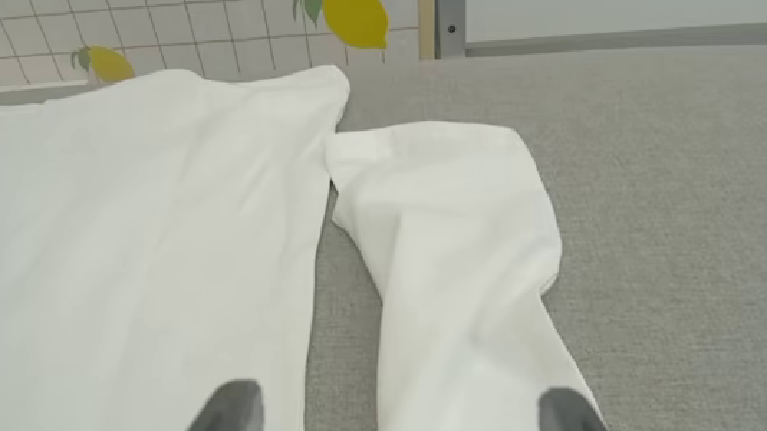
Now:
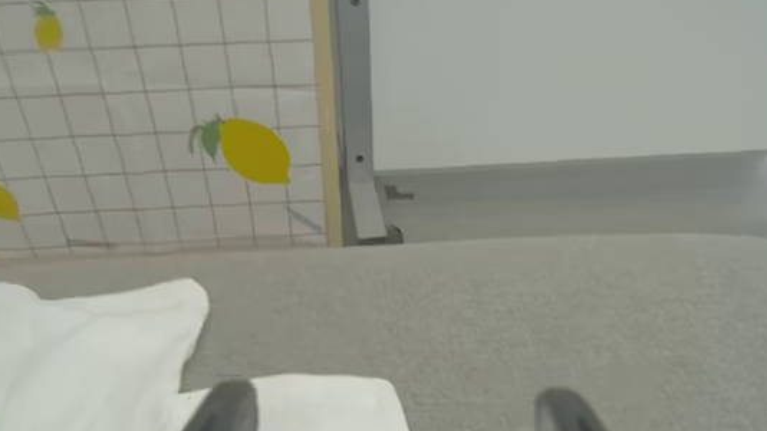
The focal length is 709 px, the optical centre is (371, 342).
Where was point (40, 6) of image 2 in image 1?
out of view
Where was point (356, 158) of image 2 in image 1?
[449, 29]
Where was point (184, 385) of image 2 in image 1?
[336, 141]
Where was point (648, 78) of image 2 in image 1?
out of view
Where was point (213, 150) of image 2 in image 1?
[315, 14]
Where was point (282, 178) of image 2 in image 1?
[379, 43]
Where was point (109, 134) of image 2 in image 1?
[219, 0]
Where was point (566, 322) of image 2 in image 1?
[672, 98]
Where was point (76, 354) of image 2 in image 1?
[244, 118]
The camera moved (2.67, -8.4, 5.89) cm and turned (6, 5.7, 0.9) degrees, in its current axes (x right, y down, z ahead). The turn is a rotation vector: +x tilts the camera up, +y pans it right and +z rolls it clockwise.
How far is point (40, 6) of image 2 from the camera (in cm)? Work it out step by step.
Same point in image 1: out of view, so can't triangulate
Depth ≈ 73.4 cm
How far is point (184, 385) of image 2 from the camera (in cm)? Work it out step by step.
Same point in image 1: (336, 141)
Lens distortion: small
Corrected for the turn = (336, 141) rotated by (-6, -5.7, -0.9) degrees = (264, 219)
Parallax in y = 219 − 385 = -166 px
Pixels from centre = 219 − 342 = -123 px
Depth = (focal length × move down − pixels from centre × move ahead) ÷ parallax = (709 × (-8.4) − (-123) × 5.89) ÷ (-166) = (-5955.6 − (-724.47)) ÷ (-166) = -5231.13 ÷ (-166) = 31.5 cm
